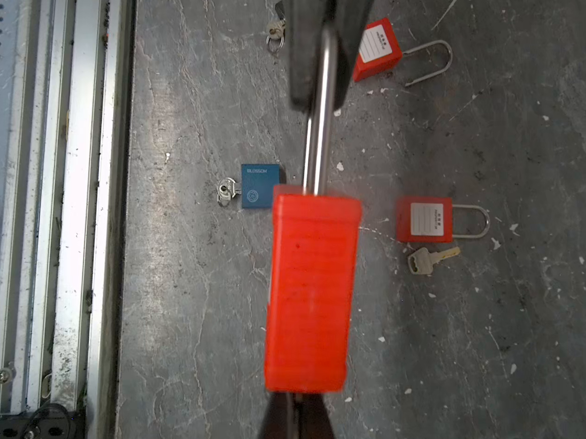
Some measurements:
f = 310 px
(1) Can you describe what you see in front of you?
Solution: I'm looking down at a worn, scuffed grey surface with several padlocks and keys scattered on it. A red padlock hangs close to me by its metal shackle, held in my gripper. Metal rails run along the left side.
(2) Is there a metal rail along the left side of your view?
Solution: Yes, there is.
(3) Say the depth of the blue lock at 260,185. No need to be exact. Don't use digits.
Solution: Two hundred seventy-eight millimetres
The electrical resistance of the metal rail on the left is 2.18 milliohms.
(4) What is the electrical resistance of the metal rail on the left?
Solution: 2.18 milliohms
